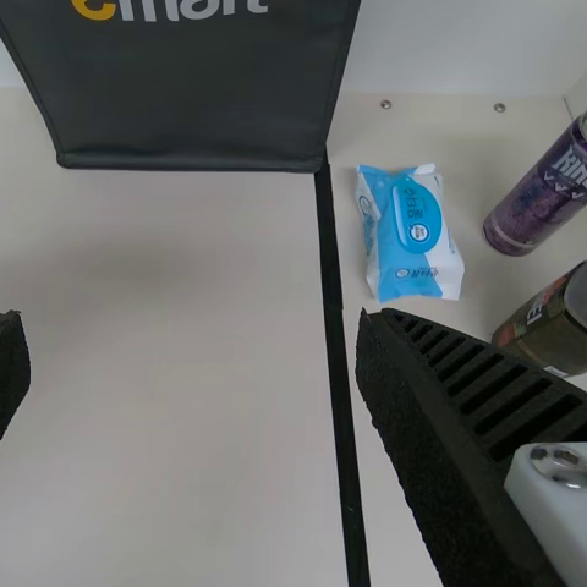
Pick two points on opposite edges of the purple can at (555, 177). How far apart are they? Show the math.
True size ≈ 5.2 cm
Endpoints: (538, 162), (584, 204)
Size in the image = sqrt((584 - 538)^2 + (204 - 162)^2) = 62 px
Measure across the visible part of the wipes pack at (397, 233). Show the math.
True size ≈ 7.5 cm
Endpoints: (365, 238), (446, 227)
Size in the image = sqrt((446 - 365)^2 + (238 - 227)^2) = 82 px
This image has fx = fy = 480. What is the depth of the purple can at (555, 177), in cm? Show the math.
Distance from the camera = focal length * true size / size in the image = 480 * 5.2 / 62 = 40.3 cm
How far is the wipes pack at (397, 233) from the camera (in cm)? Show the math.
Distance from the camera = focal length * true size / size in the image = 480 * 7.5 / 82 = 43.9 cm
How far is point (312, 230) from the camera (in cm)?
51.1
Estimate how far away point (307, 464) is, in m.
0.412
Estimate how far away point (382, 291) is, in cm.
45.5
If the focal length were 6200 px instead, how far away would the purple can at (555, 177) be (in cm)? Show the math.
Distance from the camera = focal length * true size / size in the image = 6200 * 5.2 / 62 = 520.0 cm
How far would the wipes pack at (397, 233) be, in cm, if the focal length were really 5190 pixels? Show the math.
Distance from the camera = focal length * true size / size in the image = 5190 * 7.5 / 82 = 474.7 cm
